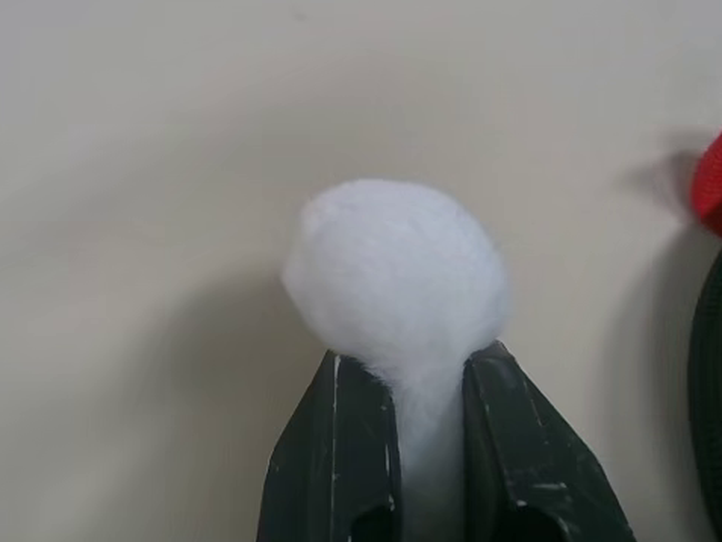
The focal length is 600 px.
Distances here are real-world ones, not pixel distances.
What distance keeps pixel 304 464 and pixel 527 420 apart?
2.6cm

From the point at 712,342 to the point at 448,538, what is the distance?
7.7cm

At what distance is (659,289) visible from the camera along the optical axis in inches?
5.15

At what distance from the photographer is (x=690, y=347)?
0.404 feet

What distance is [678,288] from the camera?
131mm

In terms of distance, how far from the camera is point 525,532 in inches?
2.39

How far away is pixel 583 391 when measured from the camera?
118 millimetres

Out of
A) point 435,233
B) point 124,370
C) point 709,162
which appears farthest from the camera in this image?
point 709,162

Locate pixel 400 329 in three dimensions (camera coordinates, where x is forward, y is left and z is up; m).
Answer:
(0.078, -0.005, -0.008)

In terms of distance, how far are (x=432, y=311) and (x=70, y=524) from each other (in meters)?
0.067

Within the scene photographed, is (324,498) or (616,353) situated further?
(616,353)

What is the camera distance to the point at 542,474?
0.208 feet

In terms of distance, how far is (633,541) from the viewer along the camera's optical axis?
5.9cm

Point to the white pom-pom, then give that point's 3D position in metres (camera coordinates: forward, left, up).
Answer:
(397, 276), at (0.080, -0.005, -0.001)

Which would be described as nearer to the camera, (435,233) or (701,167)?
(435,233)

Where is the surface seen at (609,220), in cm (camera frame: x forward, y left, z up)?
(14.0, -5.8, 1.2)

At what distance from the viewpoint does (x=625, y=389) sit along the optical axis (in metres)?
0.119
